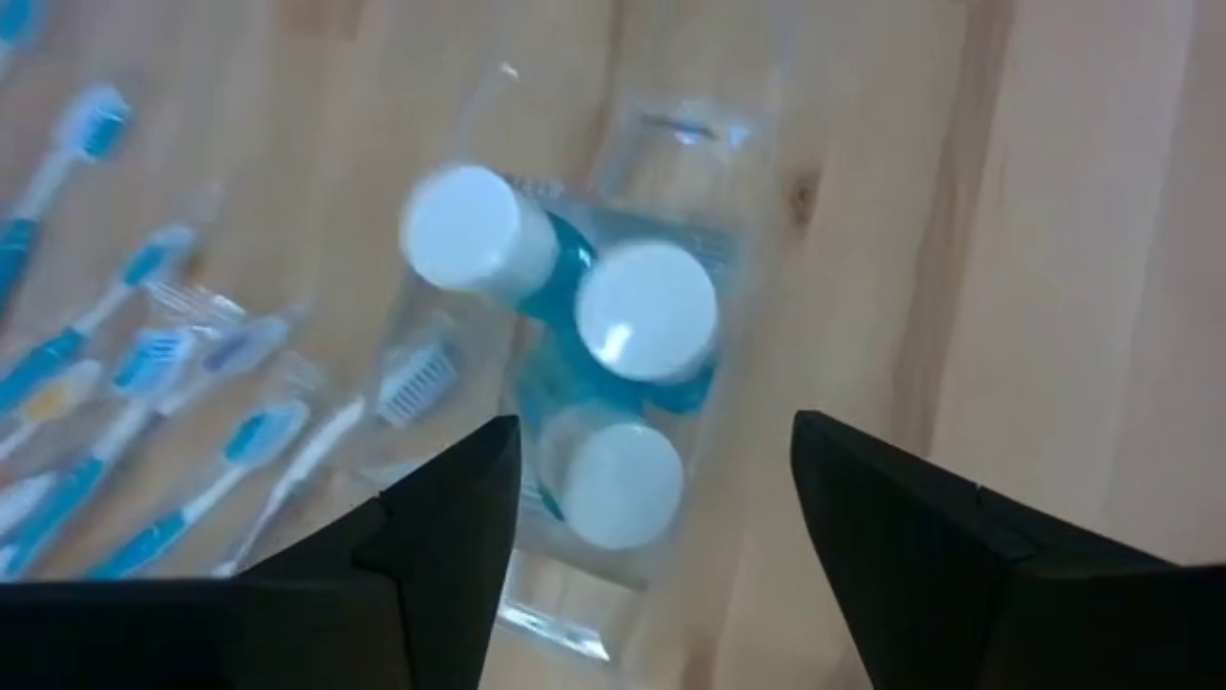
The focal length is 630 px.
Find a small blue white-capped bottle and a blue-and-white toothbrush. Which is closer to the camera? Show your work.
Small blue white-capped bottle: pixel (487, 246), depth ≈ 11.6 cm
Blue-and-white toothbrush: pixel (96, 115), depth ≈ 25.7 cm
Comparison: 11.6 < 25.7
Closer: small blue white-capped bottle
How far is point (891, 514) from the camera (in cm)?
7.7
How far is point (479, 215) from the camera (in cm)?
11.6
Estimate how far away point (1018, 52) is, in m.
0.18
